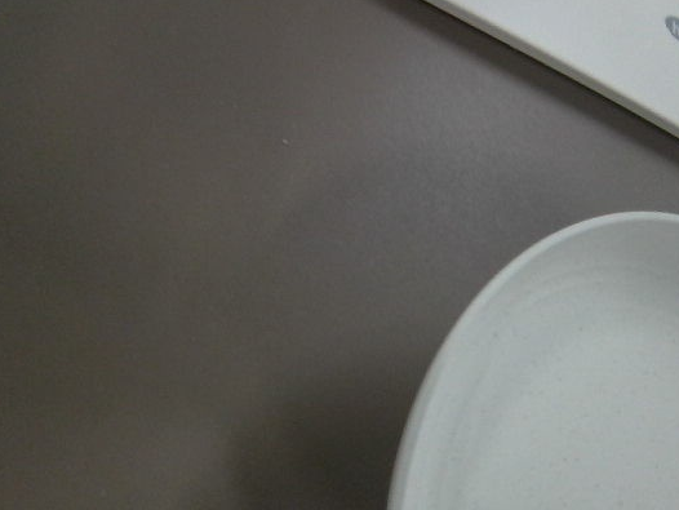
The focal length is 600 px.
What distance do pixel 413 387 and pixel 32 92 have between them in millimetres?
185

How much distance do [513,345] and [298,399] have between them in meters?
0.082

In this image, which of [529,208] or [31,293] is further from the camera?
[529,208]

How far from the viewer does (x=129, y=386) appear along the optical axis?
211mm

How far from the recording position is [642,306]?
214mm

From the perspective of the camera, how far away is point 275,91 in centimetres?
25.4

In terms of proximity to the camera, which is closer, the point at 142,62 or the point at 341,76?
the point at 142,62

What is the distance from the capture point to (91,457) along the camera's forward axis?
20.3 centimetres

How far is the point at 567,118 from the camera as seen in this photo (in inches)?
11.81

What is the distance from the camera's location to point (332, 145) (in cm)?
25.7

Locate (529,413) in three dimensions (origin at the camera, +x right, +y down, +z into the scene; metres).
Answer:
(0.063, 0.052, 0.198)

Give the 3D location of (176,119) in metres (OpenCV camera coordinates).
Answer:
(-0.065, -0.054, 0.239)

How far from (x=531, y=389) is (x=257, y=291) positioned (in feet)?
0.346

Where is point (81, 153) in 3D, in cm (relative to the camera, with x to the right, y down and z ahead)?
(-9.6, -3.8, 22.5)

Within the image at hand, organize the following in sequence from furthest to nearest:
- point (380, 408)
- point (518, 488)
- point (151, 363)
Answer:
1. point (380, 408)
2. point (151, 363)
3. point (518, 488)

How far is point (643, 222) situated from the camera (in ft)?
0.662

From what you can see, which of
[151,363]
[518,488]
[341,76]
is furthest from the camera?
[341,76]

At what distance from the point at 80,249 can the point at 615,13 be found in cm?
29.2

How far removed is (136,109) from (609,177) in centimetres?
22.5

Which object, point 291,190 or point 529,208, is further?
point 529,208

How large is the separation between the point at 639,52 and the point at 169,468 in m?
0.305

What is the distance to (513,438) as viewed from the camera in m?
0.195

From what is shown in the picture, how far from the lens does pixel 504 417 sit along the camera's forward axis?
19.5 centimetres
